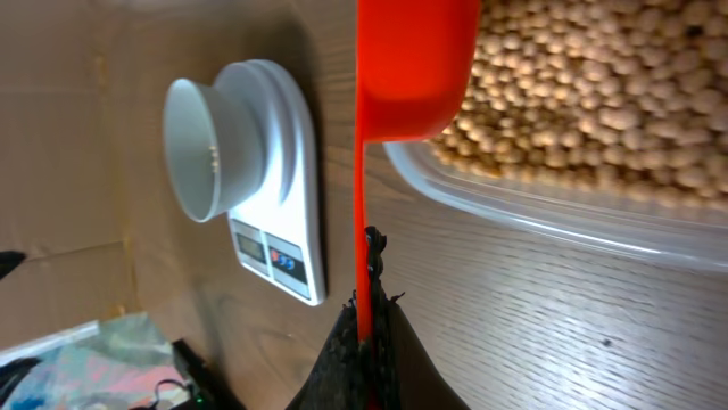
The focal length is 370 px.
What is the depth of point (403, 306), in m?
0.28
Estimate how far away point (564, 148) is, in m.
0.14
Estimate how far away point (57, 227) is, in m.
0.90
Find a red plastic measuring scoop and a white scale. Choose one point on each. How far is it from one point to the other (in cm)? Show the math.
Red plastic measuring scoop: pixel (415, 33), depth ≈ 8.8 cm
White scale: pixel (274, 218), depth ≈ 34.7 cm
Gap in the image plane ≈ 10.8 cm
Depth gap = 34.7 - 8.8 = 25.9 cm
Total distance = √(gap in the image plane² + depth gap²) = √(10.8² + 25.9²) = 28.1 cm
